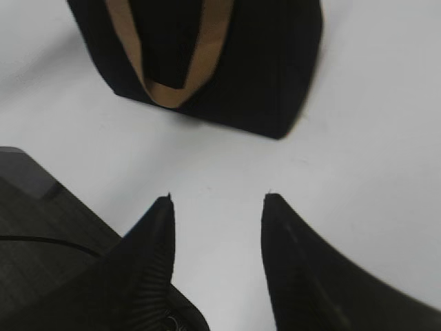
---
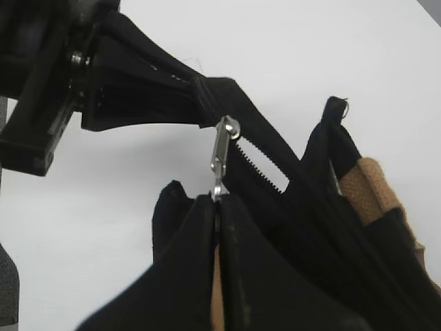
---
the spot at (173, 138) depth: 395 mm.
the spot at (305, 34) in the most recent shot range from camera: 466 mm.
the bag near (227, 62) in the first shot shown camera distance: 340 mm.
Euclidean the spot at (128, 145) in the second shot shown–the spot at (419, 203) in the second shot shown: 318 mm.
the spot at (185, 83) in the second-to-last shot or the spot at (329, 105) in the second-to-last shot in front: The spot at (185, 83) in the second-to-last shot.
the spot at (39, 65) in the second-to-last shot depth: 563 mm.
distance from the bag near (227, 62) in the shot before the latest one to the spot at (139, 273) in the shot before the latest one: 292 mm.
